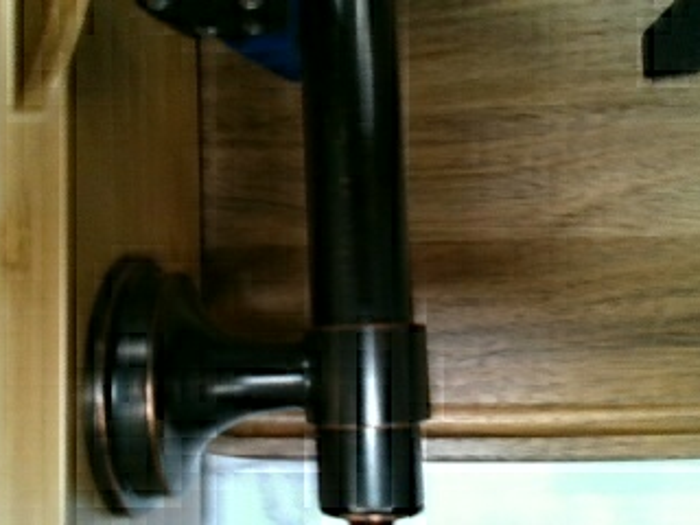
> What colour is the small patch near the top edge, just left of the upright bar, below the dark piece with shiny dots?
It is blue.
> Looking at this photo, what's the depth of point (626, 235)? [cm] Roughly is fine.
20 cm
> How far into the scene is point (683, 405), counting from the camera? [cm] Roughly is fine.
20 cm
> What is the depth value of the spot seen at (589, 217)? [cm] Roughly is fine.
21 cm
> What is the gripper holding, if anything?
No gripper can be clearly made out in the photo, so nothing can be seen being held.
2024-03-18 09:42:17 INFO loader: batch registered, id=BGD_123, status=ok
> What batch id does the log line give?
The batch id is BGD_123.
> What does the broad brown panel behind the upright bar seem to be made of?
It seems to be made of wood.
